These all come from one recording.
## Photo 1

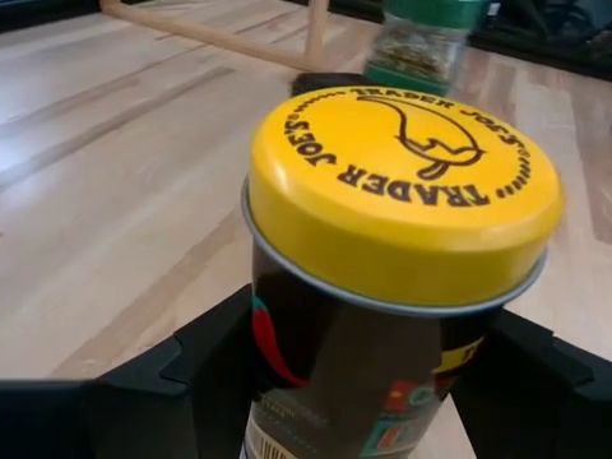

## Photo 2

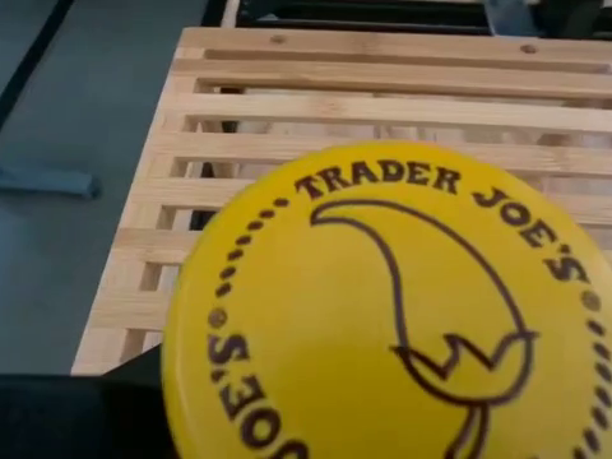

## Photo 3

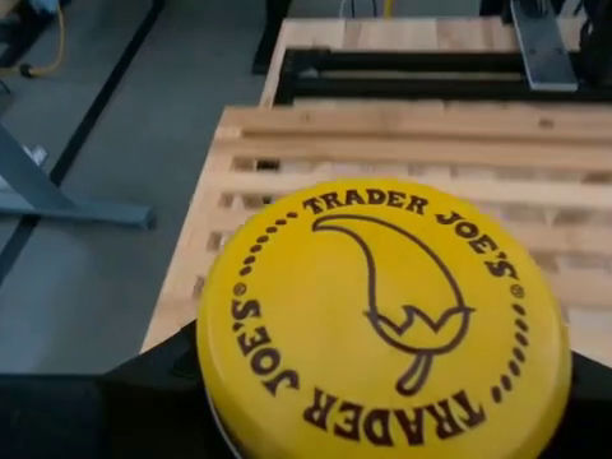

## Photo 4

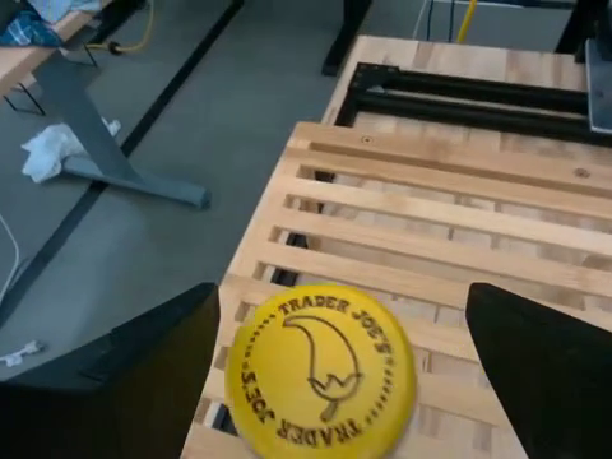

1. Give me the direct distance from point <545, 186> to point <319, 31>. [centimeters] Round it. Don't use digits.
Two hundred fifty-four centimetres.
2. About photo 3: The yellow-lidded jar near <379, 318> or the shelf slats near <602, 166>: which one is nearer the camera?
The yellow-lidded jar.
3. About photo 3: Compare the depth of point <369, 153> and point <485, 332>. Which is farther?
Point <369, 153>.
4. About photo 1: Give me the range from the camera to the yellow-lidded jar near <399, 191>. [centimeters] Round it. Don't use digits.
Five centimetres.
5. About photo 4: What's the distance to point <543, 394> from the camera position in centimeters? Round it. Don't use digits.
Eight centimetres.
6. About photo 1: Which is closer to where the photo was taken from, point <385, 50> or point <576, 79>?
Point <385, 50>.
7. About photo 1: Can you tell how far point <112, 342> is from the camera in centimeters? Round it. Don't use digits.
Fifteen centimetres.
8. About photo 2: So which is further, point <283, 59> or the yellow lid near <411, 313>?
Point <283, 59>.
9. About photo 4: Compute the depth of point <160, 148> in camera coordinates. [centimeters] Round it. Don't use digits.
One hundred ninety-nine centimetres.
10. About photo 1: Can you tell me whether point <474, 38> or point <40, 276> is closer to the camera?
Point <40, 276>.
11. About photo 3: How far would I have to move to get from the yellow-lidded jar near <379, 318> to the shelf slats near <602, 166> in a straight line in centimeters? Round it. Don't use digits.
Twenty-three centimetres.
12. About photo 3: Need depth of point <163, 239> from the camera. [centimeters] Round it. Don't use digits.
One hundred fifty-eight centimetres.
